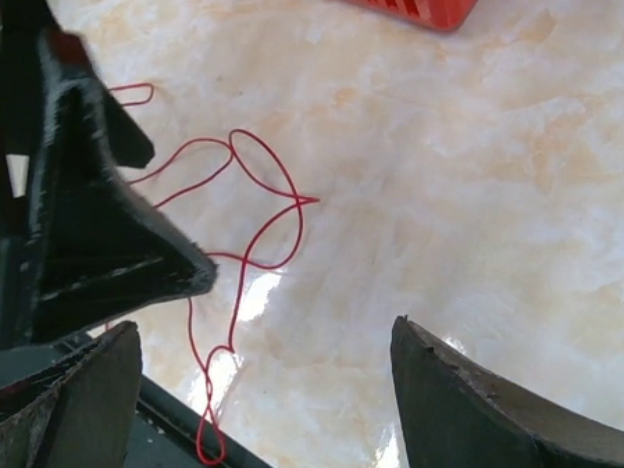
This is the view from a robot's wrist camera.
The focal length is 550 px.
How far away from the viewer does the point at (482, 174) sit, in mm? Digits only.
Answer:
292
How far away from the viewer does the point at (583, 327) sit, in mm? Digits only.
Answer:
253
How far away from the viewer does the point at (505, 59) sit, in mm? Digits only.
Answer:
308
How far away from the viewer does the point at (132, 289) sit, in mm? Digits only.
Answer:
194
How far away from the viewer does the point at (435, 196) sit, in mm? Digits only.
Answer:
298
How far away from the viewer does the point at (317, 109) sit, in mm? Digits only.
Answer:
342
